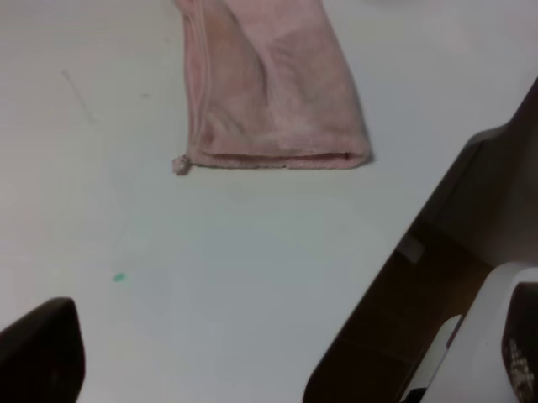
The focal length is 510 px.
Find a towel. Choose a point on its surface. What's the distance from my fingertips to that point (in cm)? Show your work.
Where the fingertips would meet: at (287, 328), depth ≈ 12.4 cm
Towel: at (271, 94), depth ≈ 50.8 cm
Forward = object depth - fingertip depth = 50.8 - 12.4 = 38.4 cm
Right of the fingertips ≈ -0.5 cm
Down from the fingertips ≈ -14.0 cm
Distance = √(forward² + right² + down²) = √(38.4² + (-0.5)² + (-14.0)²) = 40.9 cm
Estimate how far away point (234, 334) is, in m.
0.393
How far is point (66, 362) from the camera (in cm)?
9.3
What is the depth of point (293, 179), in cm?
48.3
